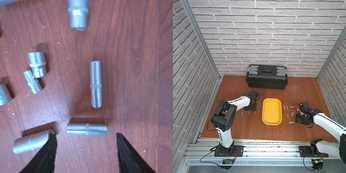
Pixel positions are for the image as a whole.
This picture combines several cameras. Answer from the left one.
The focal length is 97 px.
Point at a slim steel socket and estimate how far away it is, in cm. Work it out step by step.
Location: (86, 129)
Endpoints: (66, 128), (107, 129)
Apparent span = sqrt((107 - 66)**2 + (129 - 128)**2) = 41 px
True span ~ 4.6 cm
Depth = focal length * true span / apparent span = 97 * 4.6 / 41 = 10.9 cm
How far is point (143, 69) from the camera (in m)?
0.100
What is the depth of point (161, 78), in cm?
10.1
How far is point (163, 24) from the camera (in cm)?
9.1
